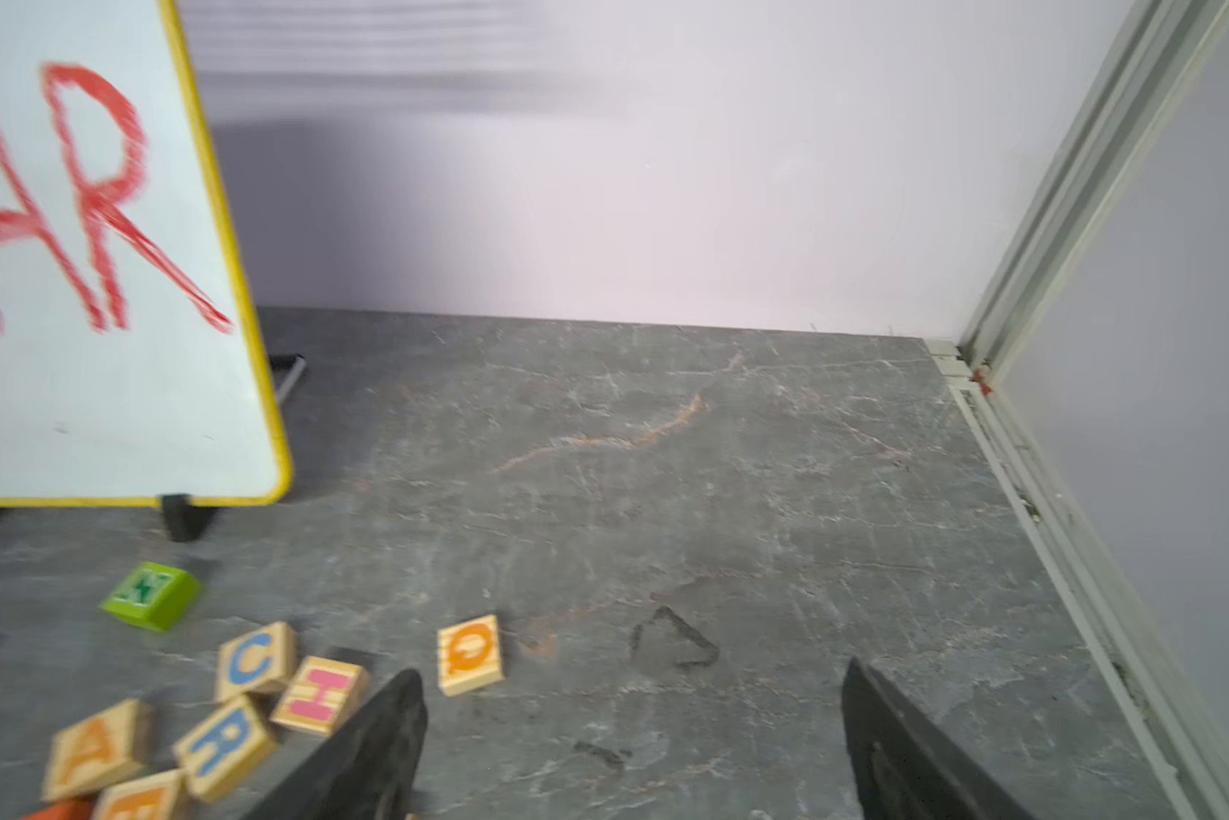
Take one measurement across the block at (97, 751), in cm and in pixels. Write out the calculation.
Real span ≈ 3.4 cm
Edges: (82, 721), (113, 784)
Apparent span = √((113 − 82)² + (784 − 721)²) = 70 px
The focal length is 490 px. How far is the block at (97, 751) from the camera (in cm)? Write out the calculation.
Depth = focal length × real span / apparent span = 490 × 3.4 / 70 = 23.8 cm
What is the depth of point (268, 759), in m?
0.240
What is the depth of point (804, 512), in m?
0.334
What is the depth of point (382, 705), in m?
0.084
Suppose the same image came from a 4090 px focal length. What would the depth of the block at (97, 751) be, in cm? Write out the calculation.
Depth = focal length × real span / apparent span = 4090 × 3.4 / 70 = 198.7 cm
